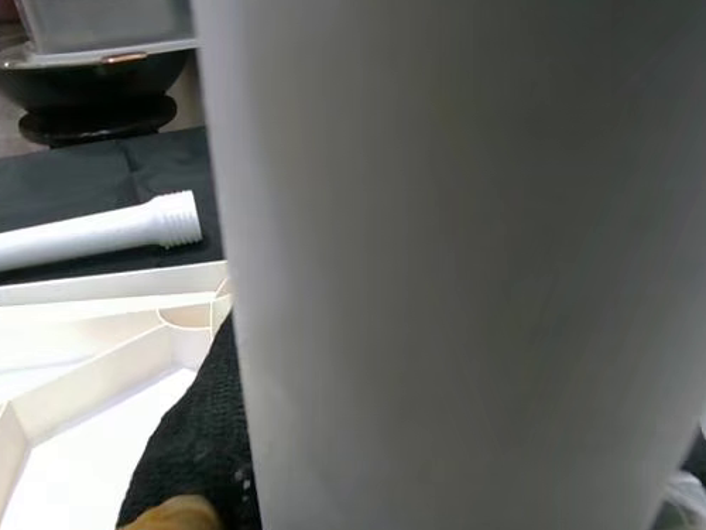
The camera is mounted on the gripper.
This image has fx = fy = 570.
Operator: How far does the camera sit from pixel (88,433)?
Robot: 0.318m.
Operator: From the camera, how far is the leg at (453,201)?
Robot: 0.049m.
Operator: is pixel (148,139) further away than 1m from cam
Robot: No.
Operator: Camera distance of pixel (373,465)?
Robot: 0.063m.
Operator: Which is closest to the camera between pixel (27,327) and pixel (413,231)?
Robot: Pixel (413,231).
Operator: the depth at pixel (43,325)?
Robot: 0.365m.
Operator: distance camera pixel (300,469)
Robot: 0.066m.
